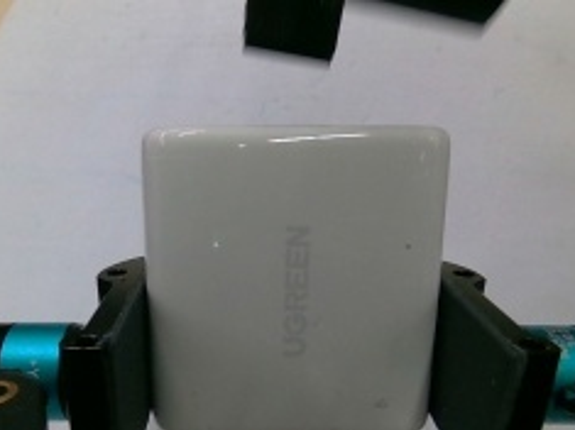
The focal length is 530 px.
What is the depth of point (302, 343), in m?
0.087
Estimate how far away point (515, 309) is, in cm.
27.7
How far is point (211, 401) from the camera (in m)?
0.092
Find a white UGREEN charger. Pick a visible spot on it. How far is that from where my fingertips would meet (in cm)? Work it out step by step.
Where the fingertips would meet: pixel (285, 323), depth: about 11.2 cm
White UGREEN charger: pixel (292, 213), depth: about 8.1 cm
Ahead = object depth - fingertip depth = 8.1 - 11.2 = -3.1 cm
Right of the fingertips: about -0.2 cm
Down from the fingertips: about -1.9 cm
Total distance = sqrt(ahead^2 + right^2 + down^2) = sqrt((-3.1)^2 + (-0.2)^2 + (-1.9)^2) = 3.6 cm
